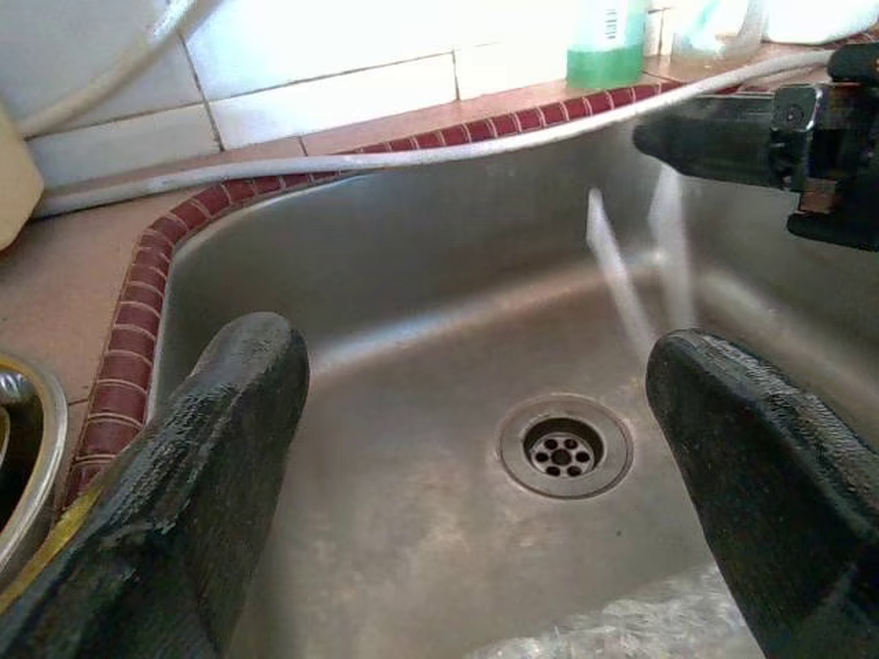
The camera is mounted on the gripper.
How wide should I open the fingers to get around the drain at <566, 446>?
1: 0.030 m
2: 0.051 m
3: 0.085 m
3
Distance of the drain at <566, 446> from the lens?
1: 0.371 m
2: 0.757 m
1
